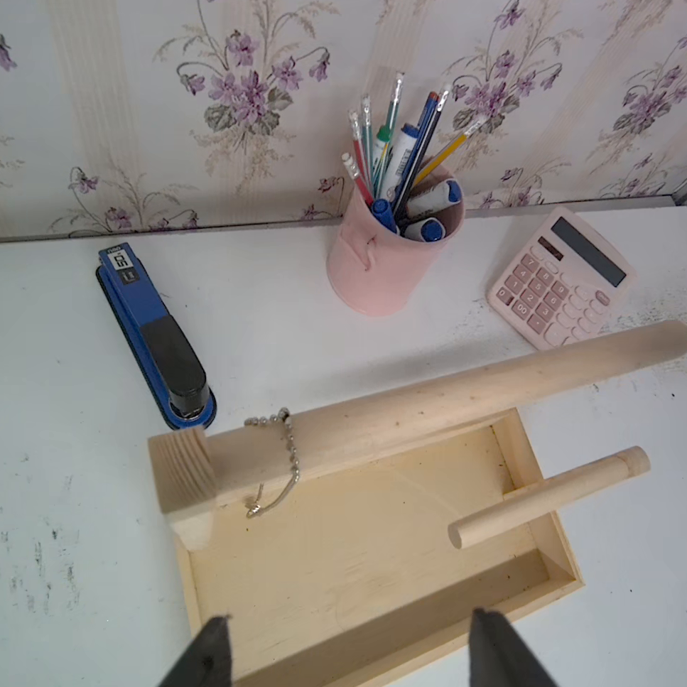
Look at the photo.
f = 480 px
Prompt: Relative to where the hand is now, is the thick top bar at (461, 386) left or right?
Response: Right

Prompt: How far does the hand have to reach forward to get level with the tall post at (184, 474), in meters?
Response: ~0.046 m

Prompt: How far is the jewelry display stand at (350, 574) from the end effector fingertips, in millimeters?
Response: ~301 mm

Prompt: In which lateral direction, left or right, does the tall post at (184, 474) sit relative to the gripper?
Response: Left

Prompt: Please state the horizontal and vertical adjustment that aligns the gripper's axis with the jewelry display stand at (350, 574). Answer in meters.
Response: 0.006 m left and 0.220 m down

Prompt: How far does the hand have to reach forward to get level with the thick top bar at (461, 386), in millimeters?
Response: ~95 mm

